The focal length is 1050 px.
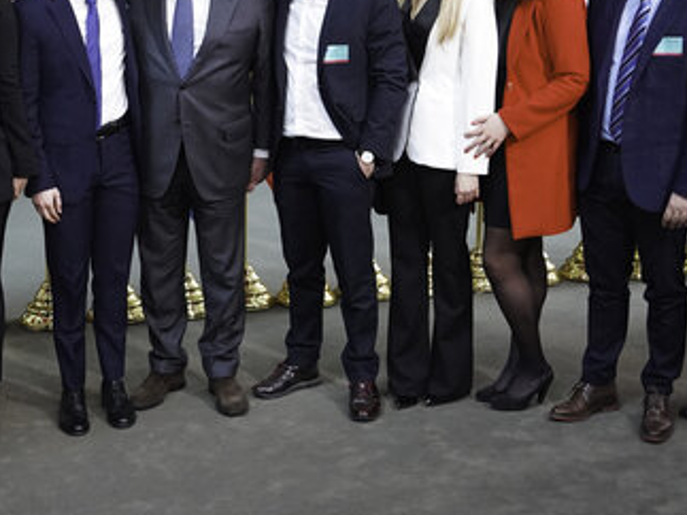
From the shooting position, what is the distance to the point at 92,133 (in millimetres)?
3050

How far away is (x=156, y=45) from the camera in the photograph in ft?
10.3

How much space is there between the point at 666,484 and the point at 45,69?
6.83 ft

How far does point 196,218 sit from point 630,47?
56.4 inches

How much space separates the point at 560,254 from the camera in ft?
18.9

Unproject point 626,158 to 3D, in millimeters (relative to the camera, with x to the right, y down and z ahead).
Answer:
(820, -293, 3116)

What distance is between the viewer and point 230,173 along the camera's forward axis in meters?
3.28

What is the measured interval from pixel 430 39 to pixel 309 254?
0.82 m

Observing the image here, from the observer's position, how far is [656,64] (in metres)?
3.07

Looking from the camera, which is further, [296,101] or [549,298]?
[549,298]

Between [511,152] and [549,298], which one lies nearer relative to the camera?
[511,152]

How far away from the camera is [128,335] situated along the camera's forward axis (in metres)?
4.32

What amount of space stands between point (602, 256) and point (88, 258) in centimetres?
160

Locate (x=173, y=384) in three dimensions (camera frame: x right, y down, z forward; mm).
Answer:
(-582, 428, 3571)

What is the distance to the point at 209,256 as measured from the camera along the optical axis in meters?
3.36

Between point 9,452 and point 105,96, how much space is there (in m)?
1.09

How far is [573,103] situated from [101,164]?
1.43 m

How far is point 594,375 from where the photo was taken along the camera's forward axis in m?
3.46

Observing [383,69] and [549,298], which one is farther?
[549,298]

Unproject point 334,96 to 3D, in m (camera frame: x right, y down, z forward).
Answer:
(-0.03, -0.49, 3.19)

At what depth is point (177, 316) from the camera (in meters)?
3.50
